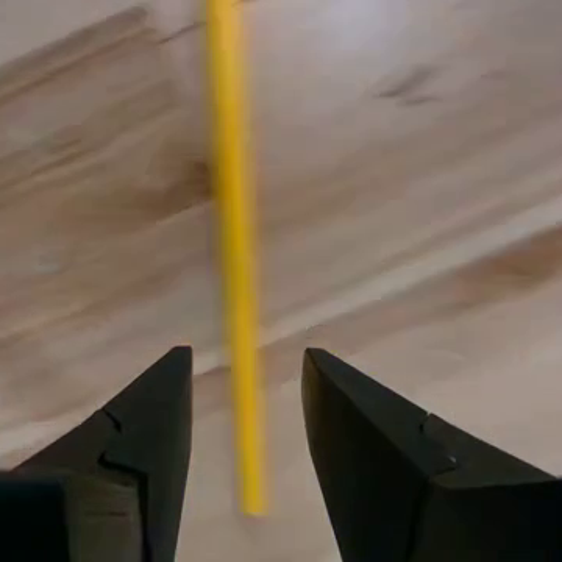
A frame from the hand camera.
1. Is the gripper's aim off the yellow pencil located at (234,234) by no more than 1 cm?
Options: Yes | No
No
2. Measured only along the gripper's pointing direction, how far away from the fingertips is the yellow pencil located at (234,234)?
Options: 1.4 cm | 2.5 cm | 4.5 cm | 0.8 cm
2.5 cm
